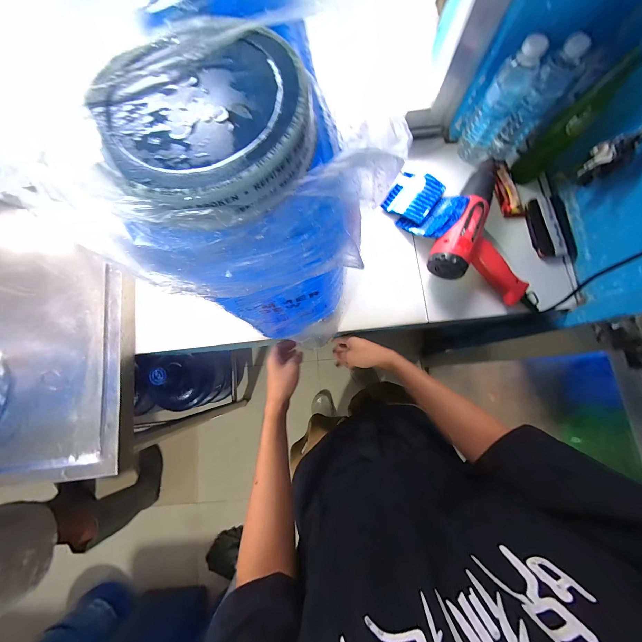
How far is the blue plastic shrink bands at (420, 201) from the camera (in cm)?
55.8
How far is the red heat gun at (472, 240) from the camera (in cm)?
53.7
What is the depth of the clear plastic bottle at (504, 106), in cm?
52.9
